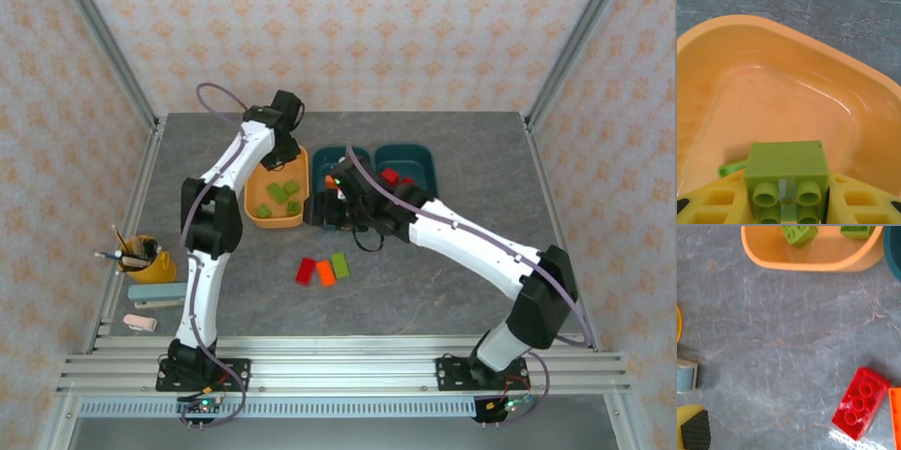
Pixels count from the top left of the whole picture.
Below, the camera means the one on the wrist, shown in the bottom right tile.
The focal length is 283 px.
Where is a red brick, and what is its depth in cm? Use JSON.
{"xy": [861, 402], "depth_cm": 27.4}
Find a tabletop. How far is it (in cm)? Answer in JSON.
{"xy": [778, 350], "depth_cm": 35.4}
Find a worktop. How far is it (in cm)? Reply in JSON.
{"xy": [791, 336], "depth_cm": 34.5}
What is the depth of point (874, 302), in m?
0.293
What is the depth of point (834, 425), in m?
0.305
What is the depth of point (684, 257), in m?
0.474
